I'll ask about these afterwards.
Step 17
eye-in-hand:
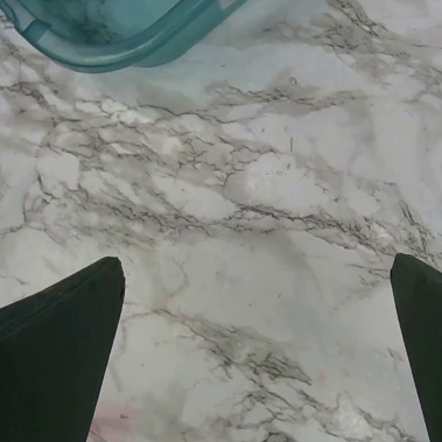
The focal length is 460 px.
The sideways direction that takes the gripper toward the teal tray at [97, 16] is left.
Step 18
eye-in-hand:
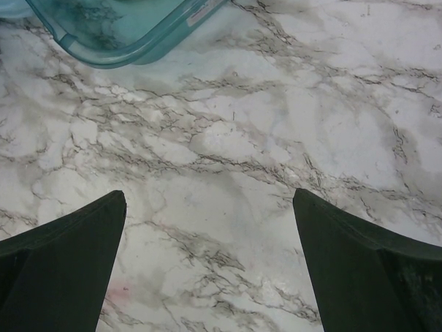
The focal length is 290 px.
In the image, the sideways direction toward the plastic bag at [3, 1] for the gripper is left.
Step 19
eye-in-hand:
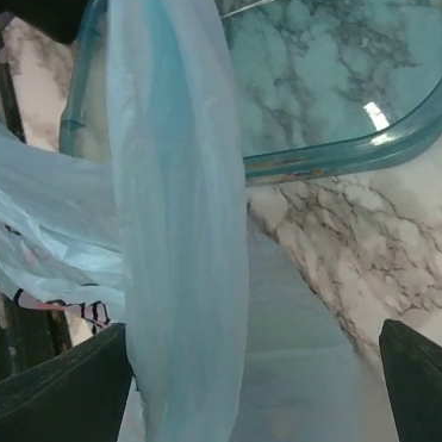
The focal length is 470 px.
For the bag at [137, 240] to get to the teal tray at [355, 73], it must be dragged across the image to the right.
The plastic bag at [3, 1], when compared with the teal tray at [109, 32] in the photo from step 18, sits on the left.
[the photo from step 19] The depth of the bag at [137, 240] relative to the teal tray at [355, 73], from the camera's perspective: closer.
